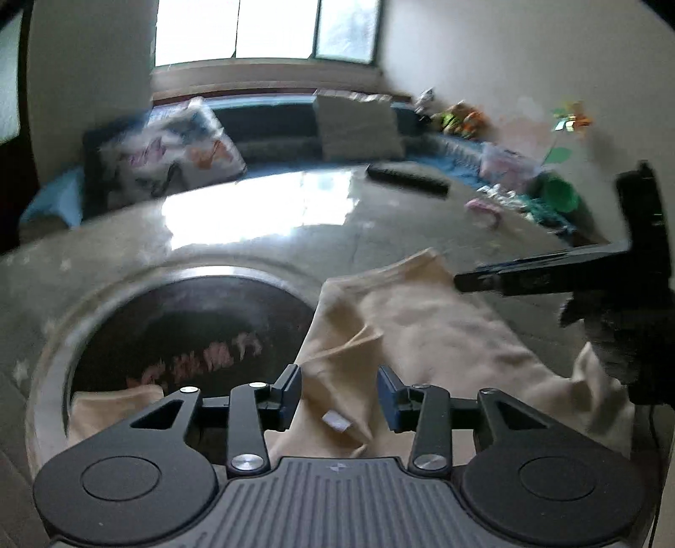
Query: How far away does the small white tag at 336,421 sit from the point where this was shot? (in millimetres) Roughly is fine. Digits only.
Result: 173
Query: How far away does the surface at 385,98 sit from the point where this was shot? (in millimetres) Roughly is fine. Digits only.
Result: 1848
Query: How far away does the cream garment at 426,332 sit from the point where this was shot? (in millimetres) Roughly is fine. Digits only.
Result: 254
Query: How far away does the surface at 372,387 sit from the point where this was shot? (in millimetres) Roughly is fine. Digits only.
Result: 200
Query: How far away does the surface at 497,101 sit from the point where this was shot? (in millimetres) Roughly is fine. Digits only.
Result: 1694
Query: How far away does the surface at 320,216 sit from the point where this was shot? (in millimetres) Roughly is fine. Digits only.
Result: 420
